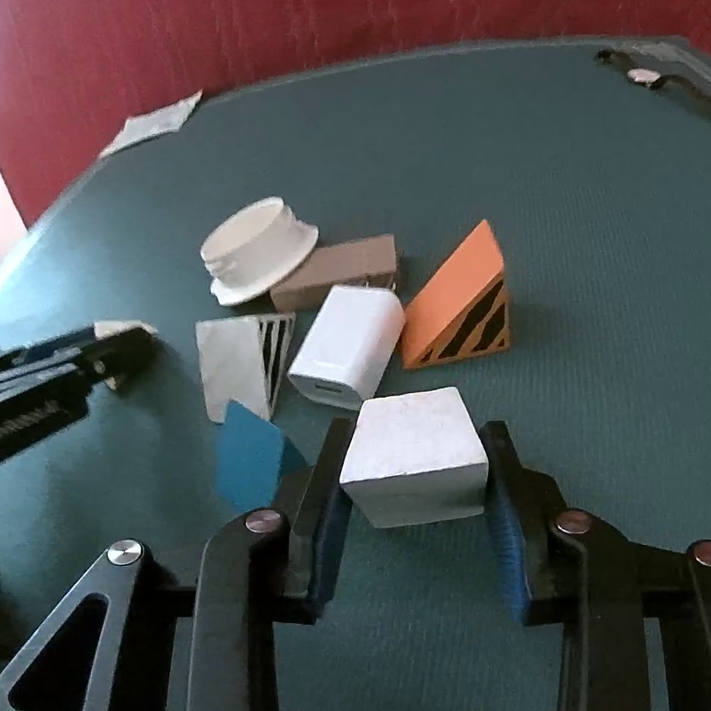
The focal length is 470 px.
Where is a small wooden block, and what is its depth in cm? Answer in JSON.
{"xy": [352, 263], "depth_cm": 20.7}
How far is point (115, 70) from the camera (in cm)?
52.0
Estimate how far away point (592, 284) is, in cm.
19.2
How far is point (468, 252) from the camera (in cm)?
16.8
